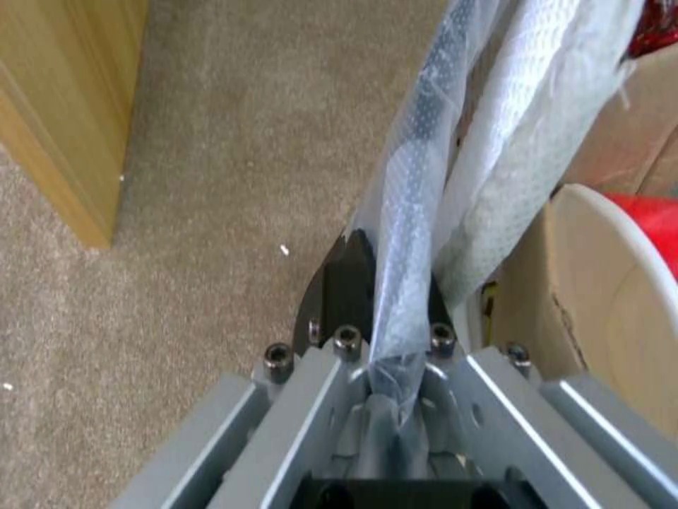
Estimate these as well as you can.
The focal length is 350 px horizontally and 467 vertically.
- What's the depth to the point at [43, 360]?
- 32.2 centimetres
- What's the depth to the point at [94, 191]?
- 33.4 centimetres
- What's the depth to the point at [265, 240]?
- 39.9 centimetres
- What's the depth to the point at [114, 389]?
- 32.4 centimetres
- What's the depth to the point at [141, 317]?
- 34.9 centimetres
